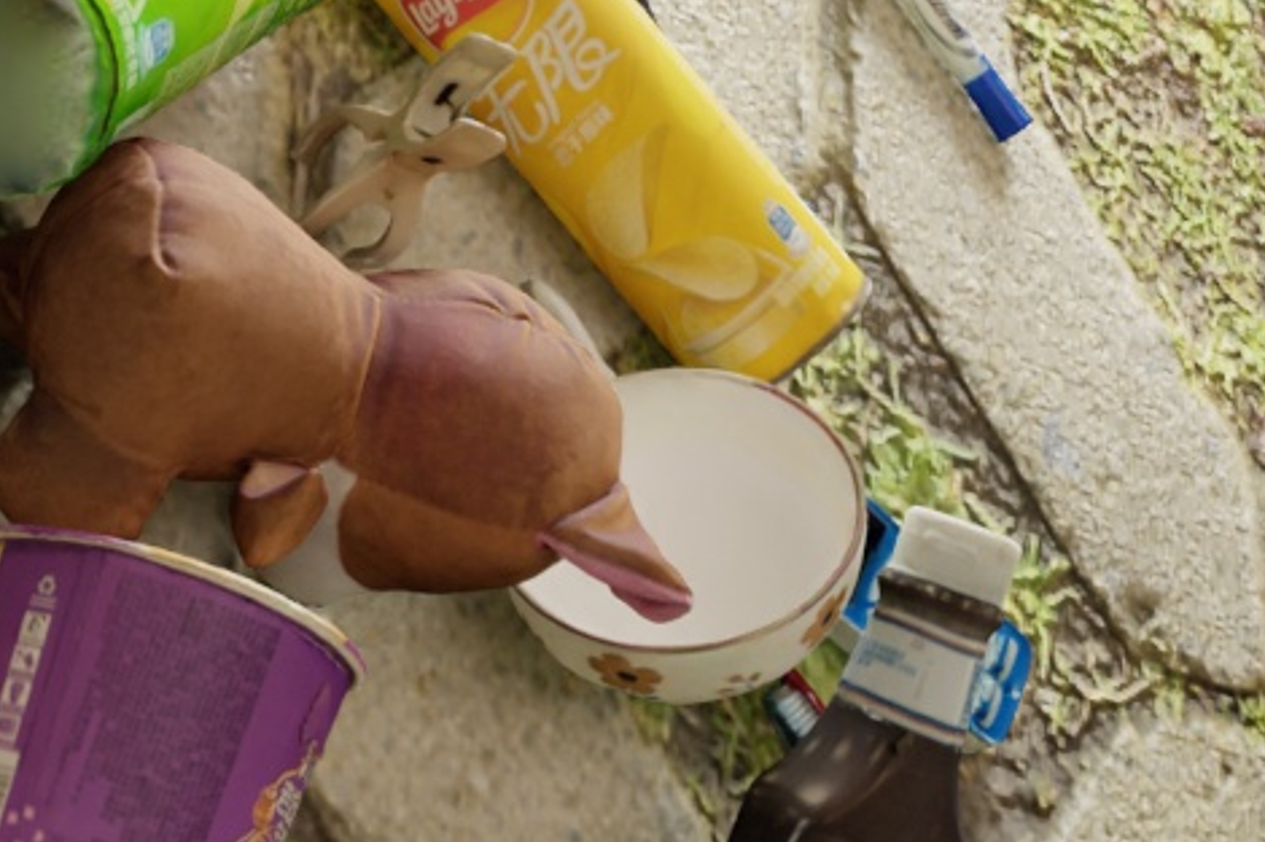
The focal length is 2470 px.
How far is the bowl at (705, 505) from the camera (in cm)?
76.5
